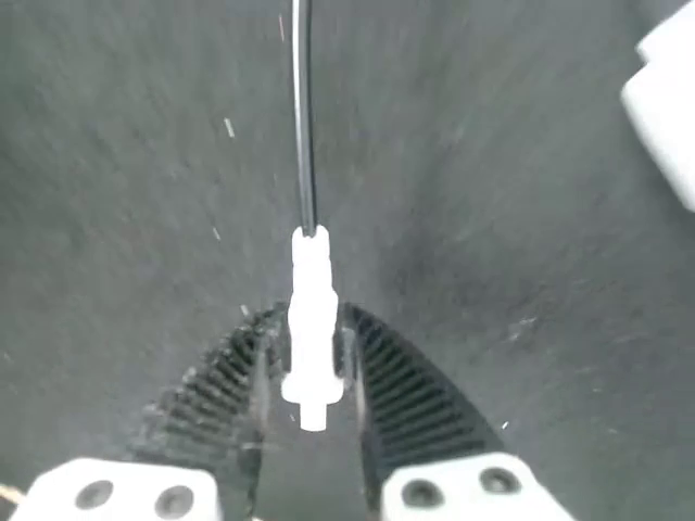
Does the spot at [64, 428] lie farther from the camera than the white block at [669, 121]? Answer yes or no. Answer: Yes.
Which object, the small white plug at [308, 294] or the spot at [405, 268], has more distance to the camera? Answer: The spot at [405, 268].
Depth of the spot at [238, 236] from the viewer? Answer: 6.1in.
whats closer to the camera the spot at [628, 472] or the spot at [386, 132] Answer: The spot at [386, 132].
